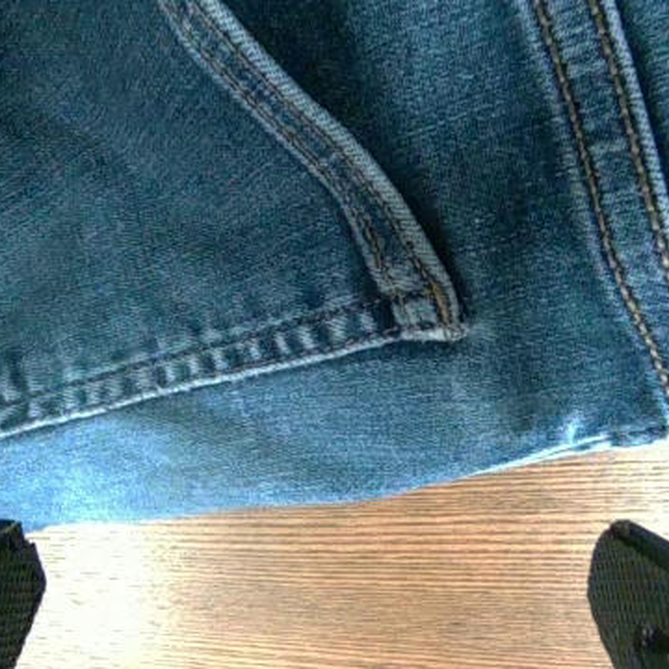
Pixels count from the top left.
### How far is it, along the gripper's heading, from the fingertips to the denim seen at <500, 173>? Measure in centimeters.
Still 4.6 centimeters.

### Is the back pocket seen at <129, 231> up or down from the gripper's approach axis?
It's up in the gripper's frame.

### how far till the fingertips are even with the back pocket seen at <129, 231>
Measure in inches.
That'd be 3.0 inches.

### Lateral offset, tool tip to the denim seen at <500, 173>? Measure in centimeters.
Approximately 3.6 centimeters to the right.

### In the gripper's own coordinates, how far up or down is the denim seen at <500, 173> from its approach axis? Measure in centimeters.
Move 5.1 centimeters up.

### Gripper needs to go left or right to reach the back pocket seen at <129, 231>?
Should be left.

